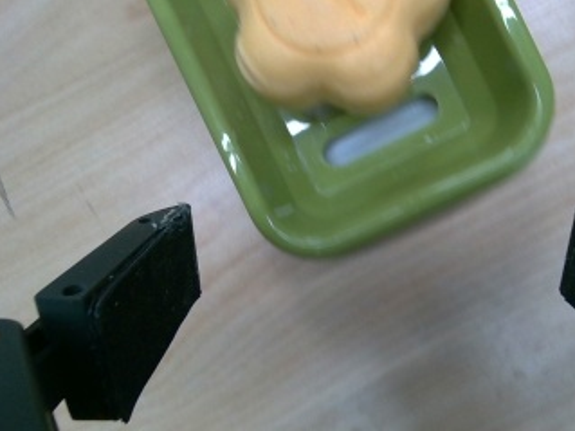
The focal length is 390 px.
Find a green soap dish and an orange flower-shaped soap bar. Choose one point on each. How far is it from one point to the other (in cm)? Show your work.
Green soap dish: at (323, 202), depth ≈ 13.6 cm
Orange flower-shaped soap bar: at (327, 49), depth ≈ 9.5 cm
Gap across the image ≈ 3.6 cm
Depth gap = 13.6 − 9.5 = 4.1 cm
Straight-line distance = √(gap across the image² + depth gap²) = √(3.6² + 4.1²) = 5.5 cm
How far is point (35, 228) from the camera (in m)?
0.168
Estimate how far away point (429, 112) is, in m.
0.134
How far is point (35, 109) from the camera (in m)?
0.162
